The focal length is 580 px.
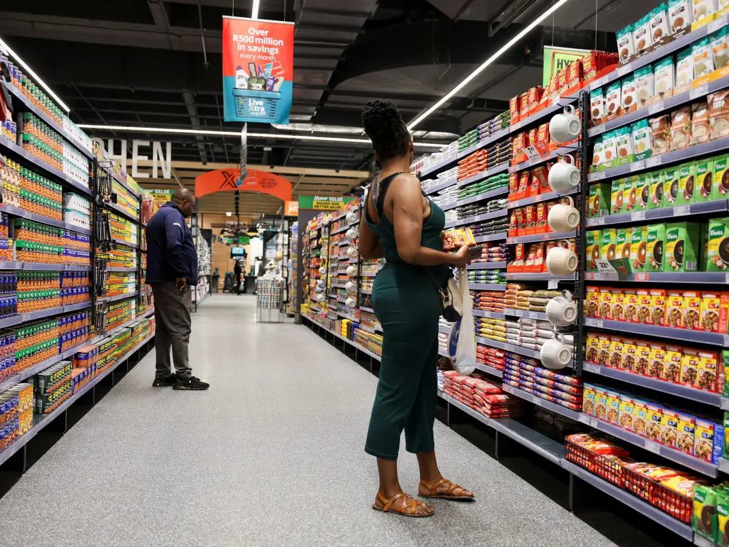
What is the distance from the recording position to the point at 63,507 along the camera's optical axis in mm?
2648

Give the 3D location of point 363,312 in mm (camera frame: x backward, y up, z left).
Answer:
(-7825, -526, 10)

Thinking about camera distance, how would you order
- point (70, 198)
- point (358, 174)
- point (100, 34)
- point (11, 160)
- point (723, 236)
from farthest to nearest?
point (358, 174) → point (100, 34) → point (70, 198) → point (11, 160) → point (723, 236)

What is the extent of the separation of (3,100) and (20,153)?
2.15 ft

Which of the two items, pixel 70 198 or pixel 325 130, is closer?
pixel 70 198

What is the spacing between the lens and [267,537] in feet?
7.79

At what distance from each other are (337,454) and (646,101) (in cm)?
255

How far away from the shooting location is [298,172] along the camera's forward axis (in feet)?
62.7

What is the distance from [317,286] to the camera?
1114 cm

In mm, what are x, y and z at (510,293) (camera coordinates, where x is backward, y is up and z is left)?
(-3686, -126, -932)

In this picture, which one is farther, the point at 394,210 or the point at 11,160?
the point at 11,160

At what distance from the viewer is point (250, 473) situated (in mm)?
3151

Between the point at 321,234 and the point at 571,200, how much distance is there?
26.7 feet

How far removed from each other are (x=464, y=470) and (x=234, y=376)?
3.55 meters

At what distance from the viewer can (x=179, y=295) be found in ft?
17.9

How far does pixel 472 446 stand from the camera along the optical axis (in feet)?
12.5

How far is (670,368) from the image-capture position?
238 centimetres

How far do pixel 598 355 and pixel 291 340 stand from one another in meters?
7.50

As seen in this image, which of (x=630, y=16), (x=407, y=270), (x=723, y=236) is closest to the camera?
(x=723, y=236)

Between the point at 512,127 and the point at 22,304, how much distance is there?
10.2ft

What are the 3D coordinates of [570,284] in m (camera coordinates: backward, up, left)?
(-3.36, -0.06, -1.19)

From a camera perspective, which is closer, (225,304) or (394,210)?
(394,210)

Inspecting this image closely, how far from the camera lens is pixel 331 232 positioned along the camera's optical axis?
391 inches
